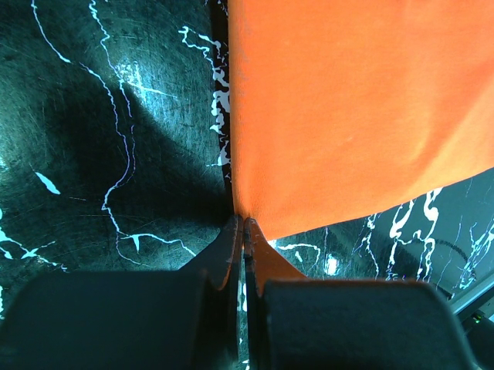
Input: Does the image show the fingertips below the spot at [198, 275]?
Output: nope
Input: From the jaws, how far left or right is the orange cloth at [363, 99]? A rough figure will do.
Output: right 60 millimetres
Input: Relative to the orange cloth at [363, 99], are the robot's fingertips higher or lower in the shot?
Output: lower
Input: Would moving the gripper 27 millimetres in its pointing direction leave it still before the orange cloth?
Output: yep
